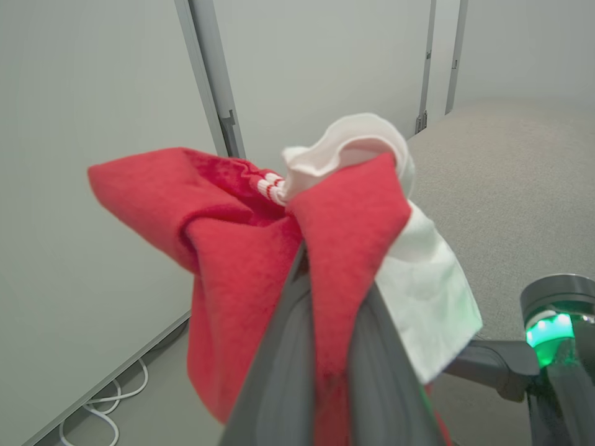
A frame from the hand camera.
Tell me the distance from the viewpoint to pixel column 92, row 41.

47.9 centimetres or so.

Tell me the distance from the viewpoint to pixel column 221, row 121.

69.4 centimetres or so.

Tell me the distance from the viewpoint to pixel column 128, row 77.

53.1 centimetres or so.

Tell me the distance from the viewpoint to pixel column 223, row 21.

60.5 centimetres or so.

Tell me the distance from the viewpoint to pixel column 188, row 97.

61.5 centimetres or so.

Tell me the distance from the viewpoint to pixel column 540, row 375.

11.9 centimetres or so.

